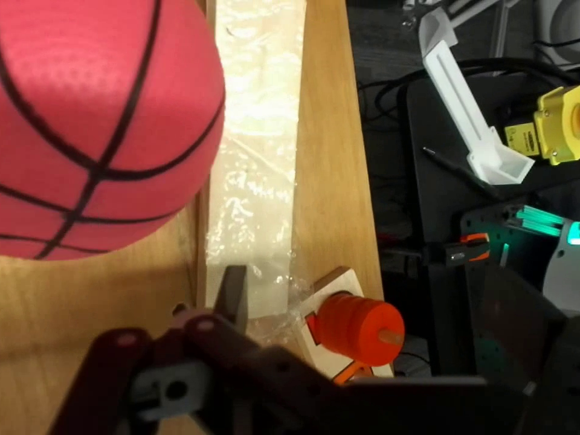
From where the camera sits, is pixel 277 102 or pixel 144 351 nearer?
pixel 144 351

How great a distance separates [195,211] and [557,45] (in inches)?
83.68

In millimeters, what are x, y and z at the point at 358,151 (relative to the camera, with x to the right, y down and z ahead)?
(49, -47, 317)

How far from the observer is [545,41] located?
1.953 meters

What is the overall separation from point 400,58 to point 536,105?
118.1 centimetres

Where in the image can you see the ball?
[58, 120]

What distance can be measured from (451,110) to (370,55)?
114.2 cm

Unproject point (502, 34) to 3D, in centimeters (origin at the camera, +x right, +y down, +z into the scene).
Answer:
(87.1, -74.8, 182.9)

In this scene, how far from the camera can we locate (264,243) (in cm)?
25.2

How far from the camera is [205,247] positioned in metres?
0.234

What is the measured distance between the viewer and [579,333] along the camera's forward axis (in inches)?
4.46

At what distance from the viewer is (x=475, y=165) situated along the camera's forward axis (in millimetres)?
507

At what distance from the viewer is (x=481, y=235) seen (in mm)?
490

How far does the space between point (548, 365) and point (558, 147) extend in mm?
484

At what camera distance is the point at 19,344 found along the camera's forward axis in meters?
0.206

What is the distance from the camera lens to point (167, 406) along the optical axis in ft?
0.365

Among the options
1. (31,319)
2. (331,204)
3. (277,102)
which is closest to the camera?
(31,319)

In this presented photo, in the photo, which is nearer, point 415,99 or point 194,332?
point 194,332
